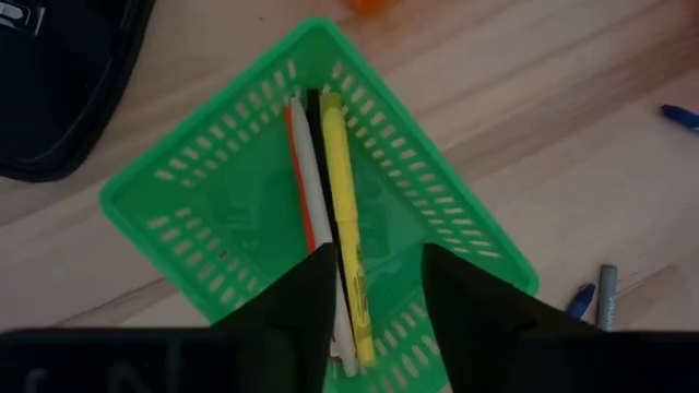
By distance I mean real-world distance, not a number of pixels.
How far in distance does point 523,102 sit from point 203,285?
0.204 meters

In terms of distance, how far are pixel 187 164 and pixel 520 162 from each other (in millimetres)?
186

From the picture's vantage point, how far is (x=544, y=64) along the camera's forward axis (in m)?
0.217

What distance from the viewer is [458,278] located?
0.258 feet

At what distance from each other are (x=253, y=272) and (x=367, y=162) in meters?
0.085

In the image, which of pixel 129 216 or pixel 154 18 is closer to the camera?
pixel 129 216

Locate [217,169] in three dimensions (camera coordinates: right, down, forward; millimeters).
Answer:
(-68, -15, 180)

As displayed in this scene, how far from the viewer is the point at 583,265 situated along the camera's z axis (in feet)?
0.744

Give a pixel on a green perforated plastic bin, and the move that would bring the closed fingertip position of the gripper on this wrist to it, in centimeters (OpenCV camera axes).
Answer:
(262,202), offset (-5.8, -1.8, 7.9)

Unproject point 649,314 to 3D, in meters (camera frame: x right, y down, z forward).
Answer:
(0.201, 0.078, 0.237)

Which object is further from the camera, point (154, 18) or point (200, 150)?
point (154, 18)

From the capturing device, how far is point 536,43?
0.707 ft

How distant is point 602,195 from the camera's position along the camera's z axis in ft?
0.745

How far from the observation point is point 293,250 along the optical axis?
19.2cm

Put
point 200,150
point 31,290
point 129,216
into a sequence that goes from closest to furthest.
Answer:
point 129,216 < point 200,150 < point 31,290

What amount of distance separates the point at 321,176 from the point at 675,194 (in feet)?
0.790

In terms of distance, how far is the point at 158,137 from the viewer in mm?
181

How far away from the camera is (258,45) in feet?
0.616
